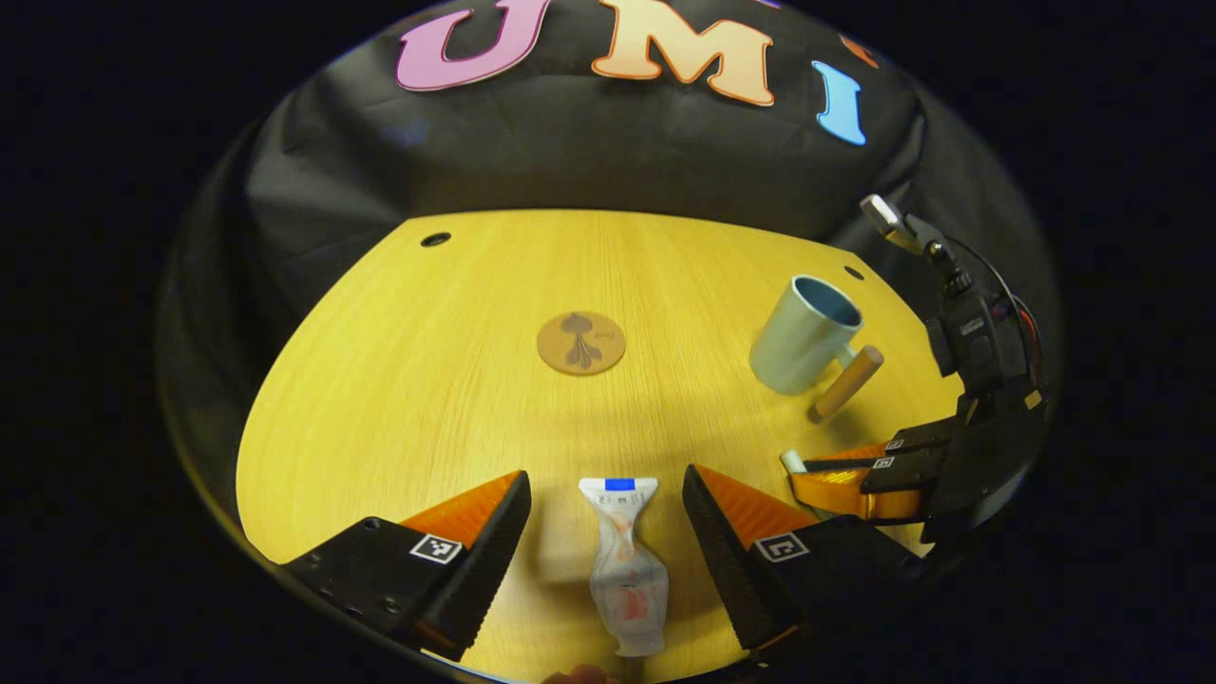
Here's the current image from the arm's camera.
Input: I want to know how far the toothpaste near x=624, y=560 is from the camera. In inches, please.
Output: 5.3 in
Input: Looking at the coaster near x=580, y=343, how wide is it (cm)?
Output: 8.2 cm
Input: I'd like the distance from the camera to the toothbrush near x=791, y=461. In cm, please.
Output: 19.1 cm
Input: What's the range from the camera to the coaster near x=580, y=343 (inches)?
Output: 10.9 in
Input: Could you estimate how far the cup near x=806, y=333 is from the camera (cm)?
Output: 20.1 cm
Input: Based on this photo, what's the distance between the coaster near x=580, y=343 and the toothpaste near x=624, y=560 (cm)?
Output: 20.6 cm
